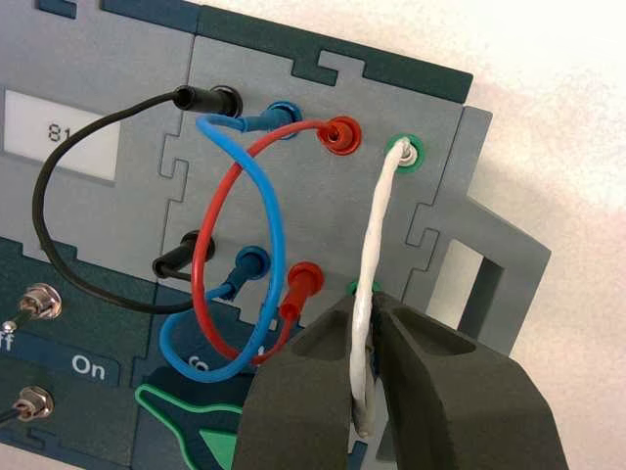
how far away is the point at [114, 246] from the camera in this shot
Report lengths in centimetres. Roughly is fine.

18 cm.

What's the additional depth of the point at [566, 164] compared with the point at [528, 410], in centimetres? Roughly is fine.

14 cm.

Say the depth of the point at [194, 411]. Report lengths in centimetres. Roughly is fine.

17 cm.

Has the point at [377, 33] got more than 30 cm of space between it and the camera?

No.

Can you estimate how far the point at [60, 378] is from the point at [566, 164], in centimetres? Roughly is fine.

28 cm.

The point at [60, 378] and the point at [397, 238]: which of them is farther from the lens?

The point at [60, 378].

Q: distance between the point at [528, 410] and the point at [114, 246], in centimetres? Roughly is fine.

17 cm.

